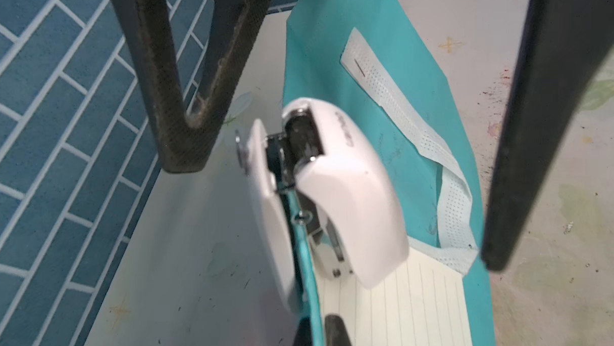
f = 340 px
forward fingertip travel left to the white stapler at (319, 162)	9mm
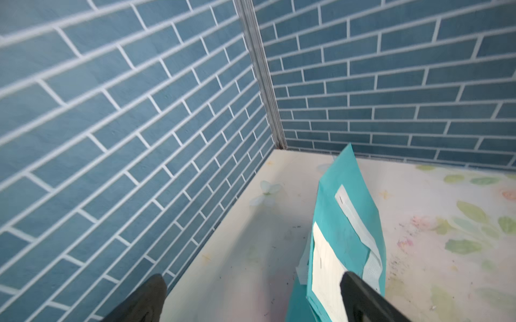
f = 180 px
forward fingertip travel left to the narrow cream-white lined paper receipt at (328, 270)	63mm
